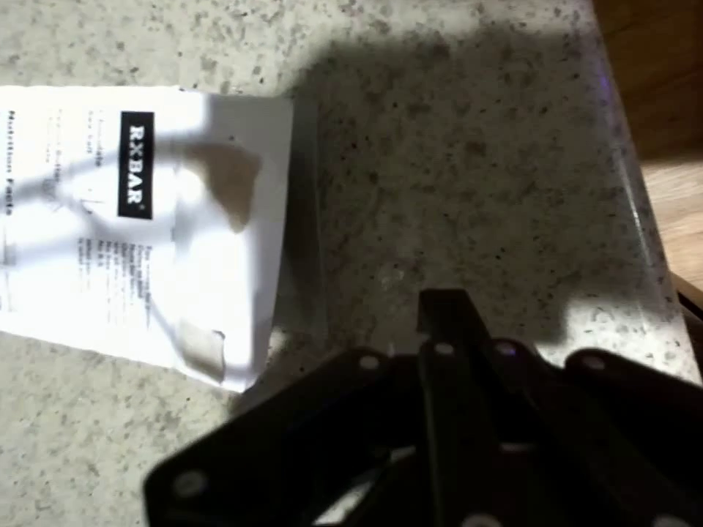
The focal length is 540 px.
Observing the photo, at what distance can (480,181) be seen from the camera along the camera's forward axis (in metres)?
0.24

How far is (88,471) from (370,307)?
0.742ft

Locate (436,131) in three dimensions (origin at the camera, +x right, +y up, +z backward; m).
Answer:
(0.039, 0.060, -0.246)

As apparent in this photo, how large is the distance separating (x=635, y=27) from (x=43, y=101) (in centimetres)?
103.8

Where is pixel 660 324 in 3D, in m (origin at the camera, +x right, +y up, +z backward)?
(0.131, -0.026, -0.230)

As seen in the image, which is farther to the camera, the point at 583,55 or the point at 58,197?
the point at 58,197

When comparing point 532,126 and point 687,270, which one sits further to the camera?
point 687,270

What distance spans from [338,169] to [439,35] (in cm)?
7.6

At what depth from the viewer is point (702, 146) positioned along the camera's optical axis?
0.97 metres

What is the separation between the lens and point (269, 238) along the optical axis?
0.21 m

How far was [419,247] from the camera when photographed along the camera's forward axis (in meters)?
0.26

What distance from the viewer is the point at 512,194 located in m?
0.24

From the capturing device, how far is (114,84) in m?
0.30

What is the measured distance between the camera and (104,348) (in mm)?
250

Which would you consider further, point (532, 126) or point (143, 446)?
point (143, 446)

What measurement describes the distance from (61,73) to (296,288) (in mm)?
192

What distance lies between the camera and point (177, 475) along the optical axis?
0.284ft

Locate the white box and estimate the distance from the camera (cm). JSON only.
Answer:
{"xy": [91, 219], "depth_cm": 24.3}
